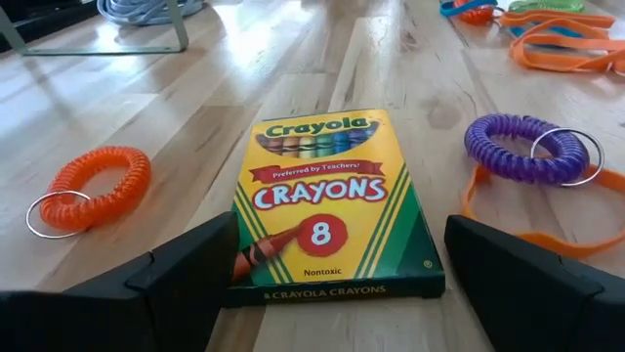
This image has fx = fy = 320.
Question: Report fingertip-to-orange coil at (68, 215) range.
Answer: Approximately 11.4 cm.

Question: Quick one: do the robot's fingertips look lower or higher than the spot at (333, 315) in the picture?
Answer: Higher.

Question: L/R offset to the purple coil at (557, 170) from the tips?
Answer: Right 7.3 cm.

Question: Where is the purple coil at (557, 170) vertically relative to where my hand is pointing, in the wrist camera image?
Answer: Up 2.1 cm.

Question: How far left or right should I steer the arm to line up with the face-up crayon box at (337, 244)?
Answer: Left 0.3 cm.

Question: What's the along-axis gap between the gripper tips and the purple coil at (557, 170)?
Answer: Approximately 0.6 cm.

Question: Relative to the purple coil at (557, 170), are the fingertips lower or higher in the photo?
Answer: Lower.

